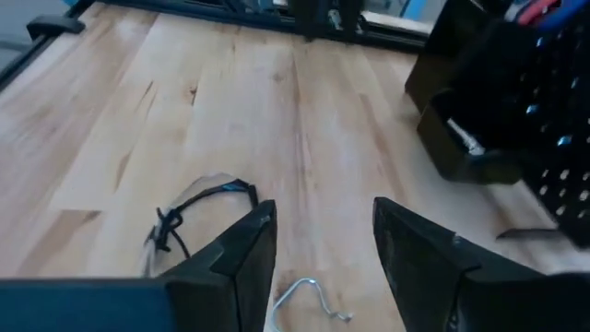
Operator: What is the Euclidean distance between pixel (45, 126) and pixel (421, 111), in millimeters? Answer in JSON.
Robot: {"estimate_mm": 429}
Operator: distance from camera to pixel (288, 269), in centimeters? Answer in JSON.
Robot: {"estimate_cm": 23.5}
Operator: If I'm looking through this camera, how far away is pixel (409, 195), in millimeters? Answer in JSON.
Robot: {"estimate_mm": 319}
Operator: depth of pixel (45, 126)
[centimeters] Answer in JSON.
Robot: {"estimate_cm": 28.2}
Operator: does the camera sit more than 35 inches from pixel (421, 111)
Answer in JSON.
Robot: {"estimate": false}
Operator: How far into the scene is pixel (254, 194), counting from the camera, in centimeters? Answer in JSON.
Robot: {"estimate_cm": 27.4}
